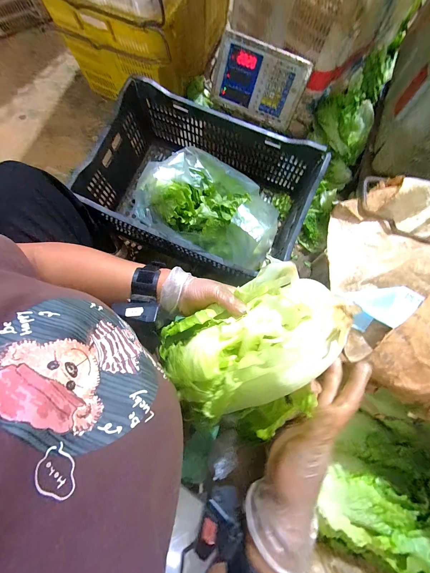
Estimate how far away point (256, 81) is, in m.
0.616
